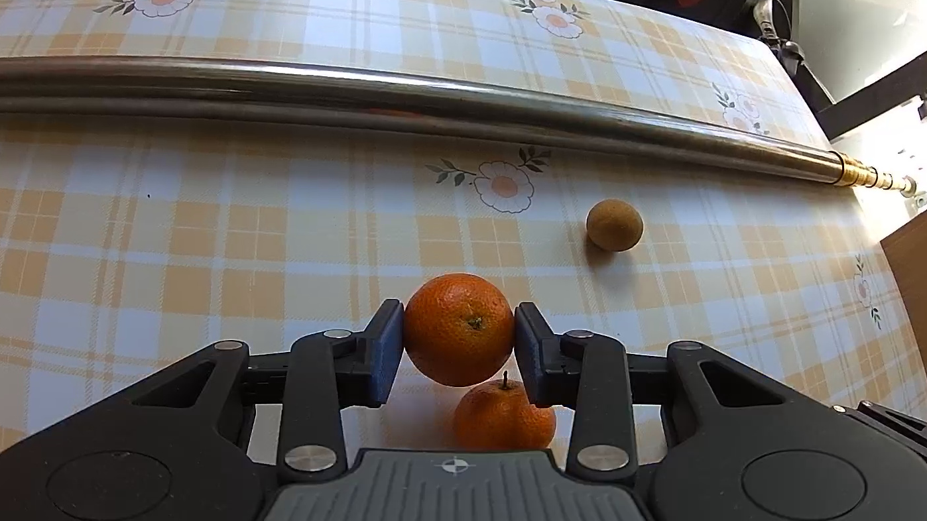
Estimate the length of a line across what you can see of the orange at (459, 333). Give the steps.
Physical span ≈ 3.5 cm
Endpoints: (459, 273), (459, 387)
Span in the image = 387 - 273 = 114 px
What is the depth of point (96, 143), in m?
0.184
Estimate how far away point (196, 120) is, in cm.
20.8
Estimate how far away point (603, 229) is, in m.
0.231
